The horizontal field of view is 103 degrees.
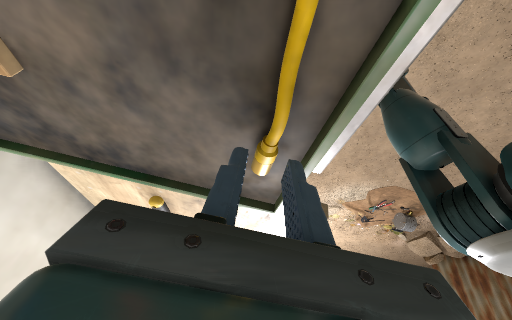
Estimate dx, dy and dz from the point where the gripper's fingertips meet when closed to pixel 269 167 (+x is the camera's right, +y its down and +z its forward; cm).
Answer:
(0.4, 0.2, 1.6)

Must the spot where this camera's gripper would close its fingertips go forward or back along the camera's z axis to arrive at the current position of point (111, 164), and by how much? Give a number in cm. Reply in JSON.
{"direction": "forward", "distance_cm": 8.7}

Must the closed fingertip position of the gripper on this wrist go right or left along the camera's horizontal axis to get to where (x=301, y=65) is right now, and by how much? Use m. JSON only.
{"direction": "right", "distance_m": 0.018}

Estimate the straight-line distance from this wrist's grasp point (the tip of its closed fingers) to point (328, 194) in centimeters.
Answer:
201.7

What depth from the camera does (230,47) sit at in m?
0.113

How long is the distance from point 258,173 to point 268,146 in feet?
0.109

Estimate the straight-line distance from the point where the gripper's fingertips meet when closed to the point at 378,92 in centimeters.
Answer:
9.9

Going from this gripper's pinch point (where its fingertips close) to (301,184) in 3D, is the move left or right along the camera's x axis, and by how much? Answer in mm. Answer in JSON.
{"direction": "right", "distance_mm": 19}

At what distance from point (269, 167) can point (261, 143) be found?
0.024 meters

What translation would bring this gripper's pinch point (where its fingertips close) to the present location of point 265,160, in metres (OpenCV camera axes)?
(0.000, -0.004, 0.006)

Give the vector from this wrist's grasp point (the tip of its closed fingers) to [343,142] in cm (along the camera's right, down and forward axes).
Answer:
(7.6, -2.1, 4.5)

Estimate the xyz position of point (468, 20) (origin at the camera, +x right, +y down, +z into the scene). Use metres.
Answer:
(0.851, -0.559, 0.830)

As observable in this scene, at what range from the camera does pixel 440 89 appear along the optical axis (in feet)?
3.476

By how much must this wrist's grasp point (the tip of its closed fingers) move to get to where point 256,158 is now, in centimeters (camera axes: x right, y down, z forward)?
(-0.7, -0.5, 1.1)

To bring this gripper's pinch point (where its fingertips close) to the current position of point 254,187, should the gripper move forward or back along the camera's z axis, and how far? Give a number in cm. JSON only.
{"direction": "forward", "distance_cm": 7.5}

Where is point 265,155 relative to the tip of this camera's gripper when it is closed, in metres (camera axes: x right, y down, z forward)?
(0.000, -0.007, 0.003)

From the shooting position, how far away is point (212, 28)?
10.7 centimetres

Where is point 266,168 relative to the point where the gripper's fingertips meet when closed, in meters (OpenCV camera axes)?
(0.002, 0.003, 0.016)

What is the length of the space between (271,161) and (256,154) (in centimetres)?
1.3

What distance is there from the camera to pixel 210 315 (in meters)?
0.042
